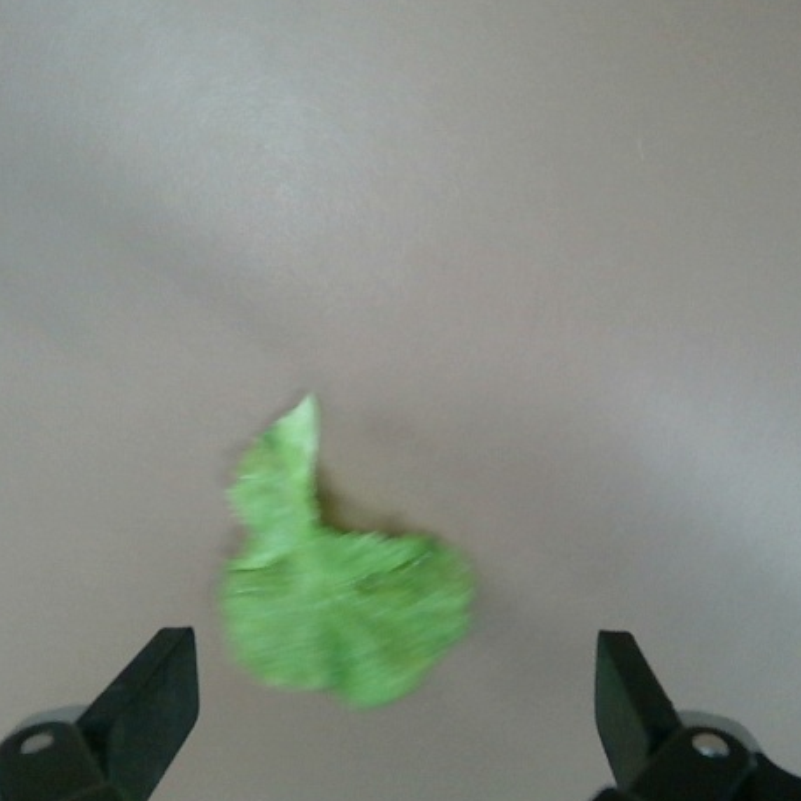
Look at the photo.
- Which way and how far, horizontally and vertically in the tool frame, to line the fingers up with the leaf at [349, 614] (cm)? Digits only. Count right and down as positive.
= [-4, 6]
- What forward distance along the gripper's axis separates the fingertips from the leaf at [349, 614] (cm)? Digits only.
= 19
